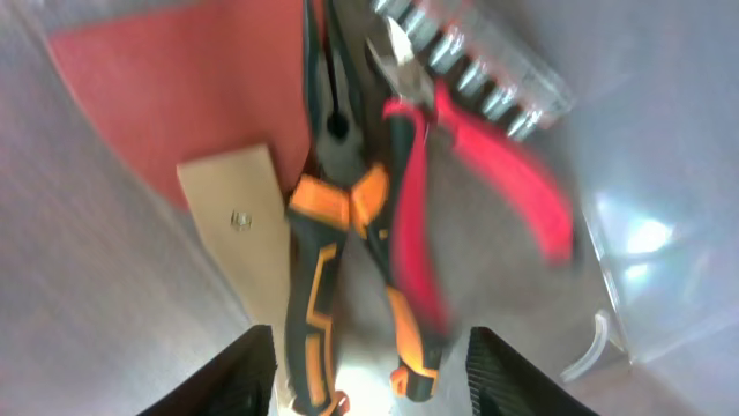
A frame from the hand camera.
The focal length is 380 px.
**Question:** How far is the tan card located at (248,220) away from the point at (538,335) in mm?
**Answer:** roughly 146 mm

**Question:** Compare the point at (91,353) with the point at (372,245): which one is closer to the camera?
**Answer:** the point at (372,245)

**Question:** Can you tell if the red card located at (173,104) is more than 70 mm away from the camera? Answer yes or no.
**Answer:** yes

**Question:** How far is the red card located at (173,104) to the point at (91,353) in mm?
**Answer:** roughly 133 mm

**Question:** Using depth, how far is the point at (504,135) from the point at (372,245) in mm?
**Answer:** roughly 64 mm

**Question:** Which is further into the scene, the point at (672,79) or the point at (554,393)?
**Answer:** the point at (672,79)

